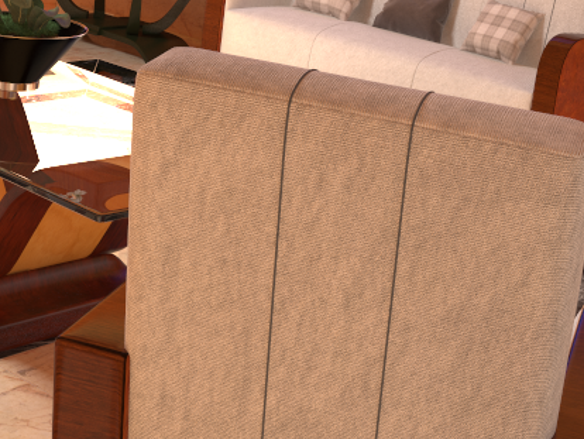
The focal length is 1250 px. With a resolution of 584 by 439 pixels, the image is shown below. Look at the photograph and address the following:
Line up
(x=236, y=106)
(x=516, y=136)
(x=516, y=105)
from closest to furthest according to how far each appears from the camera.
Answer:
(x=516, y=136), (x=236, y=106), (x=516, y=105)

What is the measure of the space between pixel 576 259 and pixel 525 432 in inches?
8.9

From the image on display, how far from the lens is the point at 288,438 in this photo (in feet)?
5.24

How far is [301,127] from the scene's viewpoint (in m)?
1.43

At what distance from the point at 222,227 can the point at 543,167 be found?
399 mm

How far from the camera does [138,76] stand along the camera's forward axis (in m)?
1.48

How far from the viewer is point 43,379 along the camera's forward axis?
110 inches

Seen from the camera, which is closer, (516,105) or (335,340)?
(335,340)

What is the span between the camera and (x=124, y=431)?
168 cm

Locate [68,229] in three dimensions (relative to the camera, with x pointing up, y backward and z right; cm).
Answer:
(-2, -301, -52)

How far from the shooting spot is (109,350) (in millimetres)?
1638

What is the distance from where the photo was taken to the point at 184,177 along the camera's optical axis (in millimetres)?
1502

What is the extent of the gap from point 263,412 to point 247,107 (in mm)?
398

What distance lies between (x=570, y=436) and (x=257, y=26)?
13.3 feet

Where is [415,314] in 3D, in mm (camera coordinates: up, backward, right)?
(-110, -1467, 144)

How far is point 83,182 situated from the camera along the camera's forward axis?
2523 millimetres

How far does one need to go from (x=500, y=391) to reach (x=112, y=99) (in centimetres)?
192

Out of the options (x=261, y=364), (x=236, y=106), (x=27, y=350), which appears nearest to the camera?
(x=236, y=106)

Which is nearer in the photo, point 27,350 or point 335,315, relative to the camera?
point 335,315

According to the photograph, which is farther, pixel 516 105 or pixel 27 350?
pixel 516 105

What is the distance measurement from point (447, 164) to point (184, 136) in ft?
1.04

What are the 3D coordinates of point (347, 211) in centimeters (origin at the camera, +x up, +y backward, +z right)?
(1, -144, 6)

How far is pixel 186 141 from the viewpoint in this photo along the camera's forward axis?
1481 millimetres
